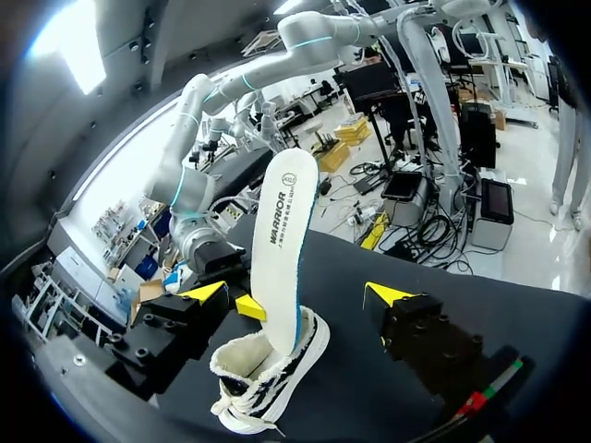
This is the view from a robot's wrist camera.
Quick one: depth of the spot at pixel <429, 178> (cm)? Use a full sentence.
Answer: The distance from the camera to the spot at pixel <429, 178> is 96.5 cm.
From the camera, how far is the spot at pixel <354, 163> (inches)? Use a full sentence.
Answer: The spot at pixel <354, 163> appears at a camera distance of 85.6 in.
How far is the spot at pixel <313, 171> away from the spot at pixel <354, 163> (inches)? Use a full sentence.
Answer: Between the spot at pixel <313, 171> and the spot at pixel <354, 163>, the distance is 86.5 in.
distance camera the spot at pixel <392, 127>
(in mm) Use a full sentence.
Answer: Seen from the camera, the spot at pixel <392, 127> lies at a depth of 1605 mm.
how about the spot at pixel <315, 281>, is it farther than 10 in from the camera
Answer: Yes.
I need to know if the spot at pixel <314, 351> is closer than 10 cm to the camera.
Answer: No.
